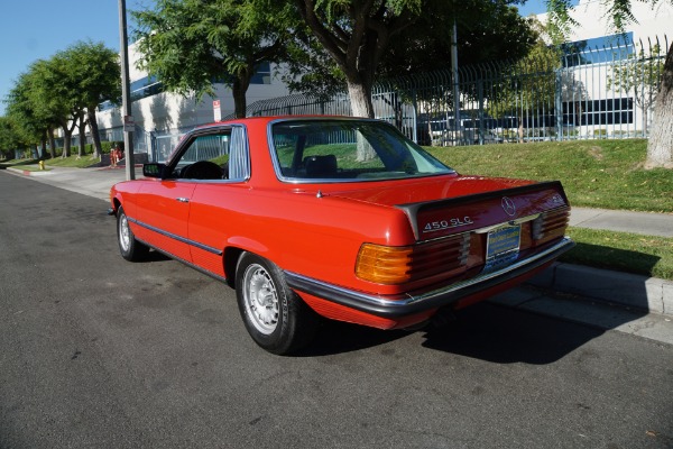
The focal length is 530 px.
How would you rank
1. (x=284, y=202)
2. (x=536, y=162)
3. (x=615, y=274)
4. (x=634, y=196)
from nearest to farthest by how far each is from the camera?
(x=284, y=202) < (x=615, y=274) < (x=634, y=196) < (x=536, y=162)

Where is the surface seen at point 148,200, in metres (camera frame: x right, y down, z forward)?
(-1.89, -0.24, 5.33)

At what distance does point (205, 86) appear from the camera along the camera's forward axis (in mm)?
18484

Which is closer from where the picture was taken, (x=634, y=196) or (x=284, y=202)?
(x=284, y=202)

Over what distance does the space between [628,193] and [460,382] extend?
6.72 m

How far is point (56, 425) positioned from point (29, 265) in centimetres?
459

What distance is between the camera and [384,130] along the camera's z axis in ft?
15.1

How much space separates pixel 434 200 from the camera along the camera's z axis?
119 inches

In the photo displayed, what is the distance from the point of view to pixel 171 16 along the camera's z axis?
57.7 ft

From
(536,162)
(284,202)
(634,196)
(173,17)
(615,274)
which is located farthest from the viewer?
(173,17)

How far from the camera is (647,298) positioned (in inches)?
170

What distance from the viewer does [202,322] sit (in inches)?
171

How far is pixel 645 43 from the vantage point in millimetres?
28609

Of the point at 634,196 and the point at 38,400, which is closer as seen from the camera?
the point at 38,400

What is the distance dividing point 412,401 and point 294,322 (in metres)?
0.88

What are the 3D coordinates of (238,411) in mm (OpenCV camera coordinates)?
(-543, 1034, 2934)

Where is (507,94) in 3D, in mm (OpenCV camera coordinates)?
(4531, -3432, 14039)

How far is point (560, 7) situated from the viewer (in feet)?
22.3

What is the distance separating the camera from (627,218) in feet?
23.5

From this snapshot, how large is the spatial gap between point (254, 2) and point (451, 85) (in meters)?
6.31

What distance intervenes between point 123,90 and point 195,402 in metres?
13.5

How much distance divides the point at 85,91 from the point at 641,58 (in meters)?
33.9

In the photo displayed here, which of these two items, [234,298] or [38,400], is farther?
[234,298]
